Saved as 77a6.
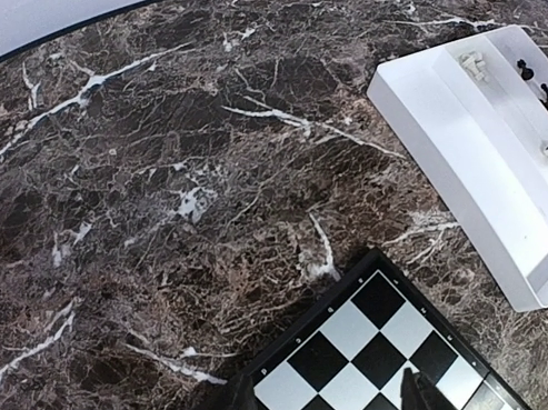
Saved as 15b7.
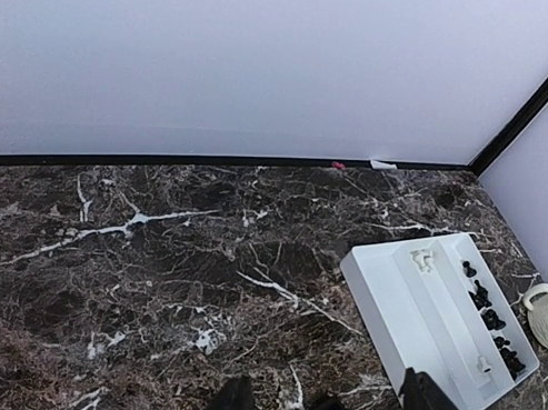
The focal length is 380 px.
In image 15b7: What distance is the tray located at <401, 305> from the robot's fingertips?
It's 43.6 cm.
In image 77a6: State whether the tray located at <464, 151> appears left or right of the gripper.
Right!
